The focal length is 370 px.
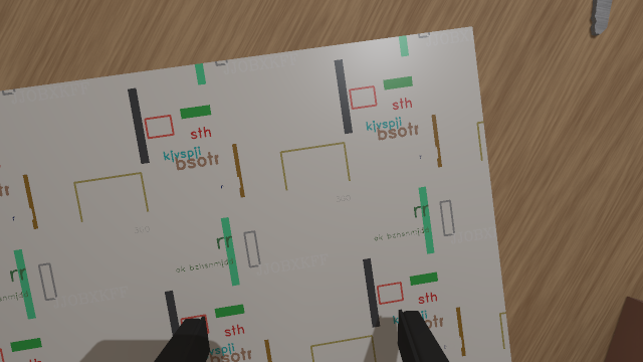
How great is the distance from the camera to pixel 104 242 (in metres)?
0.147

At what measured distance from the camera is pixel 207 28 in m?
0.144

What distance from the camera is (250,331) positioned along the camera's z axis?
0.499 ft

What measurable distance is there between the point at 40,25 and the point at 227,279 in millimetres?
121

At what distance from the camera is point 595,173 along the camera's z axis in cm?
15.6

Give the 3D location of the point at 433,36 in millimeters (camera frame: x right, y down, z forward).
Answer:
(45, -58, 149)

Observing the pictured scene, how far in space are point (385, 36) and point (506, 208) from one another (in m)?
0.087

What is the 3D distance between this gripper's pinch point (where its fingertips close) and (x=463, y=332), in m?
0.070

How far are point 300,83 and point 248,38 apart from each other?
27 millimetres

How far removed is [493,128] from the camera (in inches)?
6.00

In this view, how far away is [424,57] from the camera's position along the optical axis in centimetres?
14.9

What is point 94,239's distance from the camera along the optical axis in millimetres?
146

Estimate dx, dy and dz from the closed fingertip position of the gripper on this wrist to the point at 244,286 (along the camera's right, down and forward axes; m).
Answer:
(-0.024, -0.013, 0.011)

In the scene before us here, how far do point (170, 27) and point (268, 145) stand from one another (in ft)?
0.194

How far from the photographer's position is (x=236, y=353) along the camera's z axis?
152 millimetres

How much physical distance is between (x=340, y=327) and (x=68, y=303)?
0.110 metres

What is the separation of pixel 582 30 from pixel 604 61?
0.63 inches

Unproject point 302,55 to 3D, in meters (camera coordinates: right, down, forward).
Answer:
(-0.007, -0.050, 0.146)

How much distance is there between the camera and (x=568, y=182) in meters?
0.156

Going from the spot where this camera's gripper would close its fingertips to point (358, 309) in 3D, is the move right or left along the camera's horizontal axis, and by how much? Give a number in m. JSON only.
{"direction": "right", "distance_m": 0.022}

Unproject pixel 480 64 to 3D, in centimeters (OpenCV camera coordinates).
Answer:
(6.5, -4.7, 15.0)
